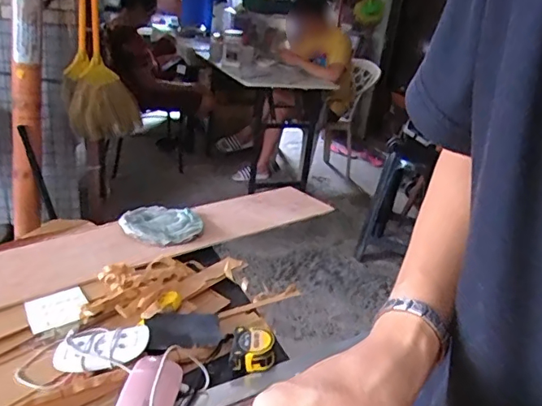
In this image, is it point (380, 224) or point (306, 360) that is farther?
point (380, 224)

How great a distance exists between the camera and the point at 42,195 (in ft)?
7.657

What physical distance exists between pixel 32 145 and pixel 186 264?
155.1 cm

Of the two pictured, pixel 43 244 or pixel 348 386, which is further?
pixel 43 244

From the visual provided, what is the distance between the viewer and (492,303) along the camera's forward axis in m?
0.273

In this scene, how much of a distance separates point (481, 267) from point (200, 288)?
67.5 cm

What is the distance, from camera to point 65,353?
714 millimetres

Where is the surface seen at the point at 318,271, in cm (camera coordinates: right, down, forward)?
(23.5, 33.5, 244.0)

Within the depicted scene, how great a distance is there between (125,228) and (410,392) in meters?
0.842

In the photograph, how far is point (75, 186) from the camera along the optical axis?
2.448 m

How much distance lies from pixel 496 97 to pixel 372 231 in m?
2.476

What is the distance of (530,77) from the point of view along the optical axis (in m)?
0.238

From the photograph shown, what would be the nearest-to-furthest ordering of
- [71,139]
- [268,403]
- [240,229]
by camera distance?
[268,403]
[240,229]
[71,139]

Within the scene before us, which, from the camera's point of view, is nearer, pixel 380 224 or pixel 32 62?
pixel 32 62

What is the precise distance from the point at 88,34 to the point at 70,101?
0.964 feet

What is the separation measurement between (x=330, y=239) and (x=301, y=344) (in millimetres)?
897

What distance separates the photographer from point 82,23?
221.7cm

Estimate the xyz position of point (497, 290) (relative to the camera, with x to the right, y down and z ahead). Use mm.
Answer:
(125, 48, 271)

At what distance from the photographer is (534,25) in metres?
0.232

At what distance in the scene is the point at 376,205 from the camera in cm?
245.9

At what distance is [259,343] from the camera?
0.739m

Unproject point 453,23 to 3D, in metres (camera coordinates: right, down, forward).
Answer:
(0.120, -0.119, 0.325)

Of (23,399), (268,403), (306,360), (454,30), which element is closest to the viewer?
(268,403)
